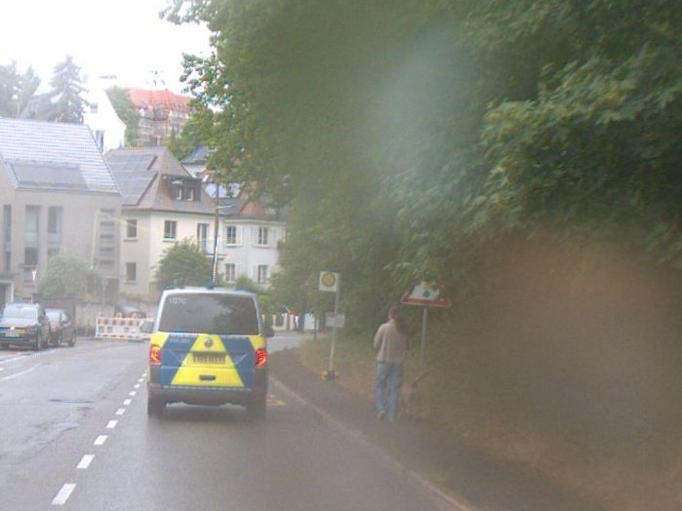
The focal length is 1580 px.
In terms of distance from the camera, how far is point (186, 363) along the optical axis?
2304 cm

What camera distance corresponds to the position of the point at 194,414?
25.0 metres

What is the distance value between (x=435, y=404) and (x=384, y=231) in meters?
11.7

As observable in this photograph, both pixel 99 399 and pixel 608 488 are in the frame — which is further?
pixel 99 399

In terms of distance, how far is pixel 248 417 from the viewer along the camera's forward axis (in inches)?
908

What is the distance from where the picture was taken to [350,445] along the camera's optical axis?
65.4 feet

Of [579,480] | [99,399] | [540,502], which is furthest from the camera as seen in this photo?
[99,399]

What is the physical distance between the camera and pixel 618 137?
1403 centimetres

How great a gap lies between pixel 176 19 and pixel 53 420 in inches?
513

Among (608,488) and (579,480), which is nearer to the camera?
(608,488)

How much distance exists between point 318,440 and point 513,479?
20.5 feet

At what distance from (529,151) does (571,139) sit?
367 millimetres

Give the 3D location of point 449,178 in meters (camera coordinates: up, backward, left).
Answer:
(0.76, -16.55, -1.12)

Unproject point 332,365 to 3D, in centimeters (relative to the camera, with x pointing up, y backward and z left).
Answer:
(-276, -4141, 25)

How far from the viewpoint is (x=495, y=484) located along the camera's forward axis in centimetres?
1405

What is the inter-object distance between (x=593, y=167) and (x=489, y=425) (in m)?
5.98

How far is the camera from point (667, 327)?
18.4m

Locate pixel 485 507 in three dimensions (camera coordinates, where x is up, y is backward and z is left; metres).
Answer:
(-1.86, -12.31, -1.11)

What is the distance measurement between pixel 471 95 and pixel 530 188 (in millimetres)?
5398

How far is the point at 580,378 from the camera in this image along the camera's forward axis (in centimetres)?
2140

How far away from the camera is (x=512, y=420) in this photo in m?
19.2

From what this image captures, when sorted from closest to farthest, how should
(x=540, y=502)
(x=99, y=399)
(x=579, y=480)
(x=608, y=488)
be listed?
(x=540, y=502) → (x=608, y=488) → (x=579, y=480) → (x=99, y=399)

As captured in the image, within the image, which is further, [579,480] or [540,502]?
[579,480]
